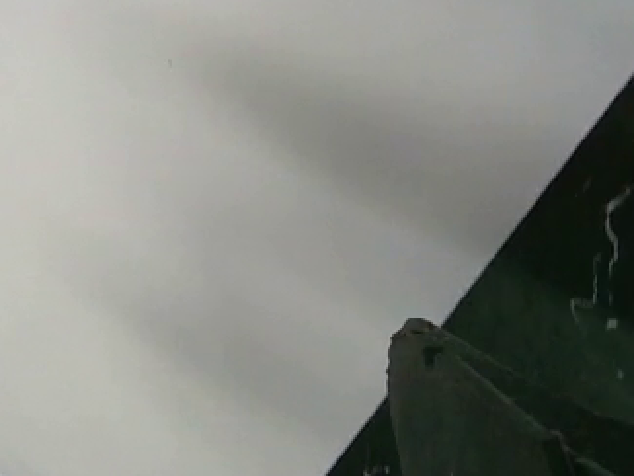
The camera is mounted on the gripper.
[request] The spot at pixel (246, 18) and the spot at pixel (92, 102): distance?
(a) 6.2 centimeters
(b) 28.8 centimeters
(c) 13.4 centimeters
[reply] a
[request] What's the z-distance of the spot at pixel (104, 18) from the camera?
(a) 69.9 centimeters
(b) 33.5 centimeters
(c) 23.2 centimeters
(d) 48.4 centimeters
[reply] c
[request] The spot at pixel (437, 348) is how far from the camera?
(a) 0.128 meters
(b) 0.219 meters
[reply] a
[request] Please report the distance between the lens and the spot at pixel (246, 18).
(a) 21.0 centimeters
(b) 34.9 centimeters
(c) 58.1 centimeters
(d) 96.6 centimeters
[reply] a
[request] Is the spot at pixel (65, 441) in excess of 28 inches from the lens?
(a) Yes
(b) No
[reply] b
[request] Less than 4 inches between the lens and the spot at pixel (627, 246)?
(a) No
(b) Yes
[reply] a
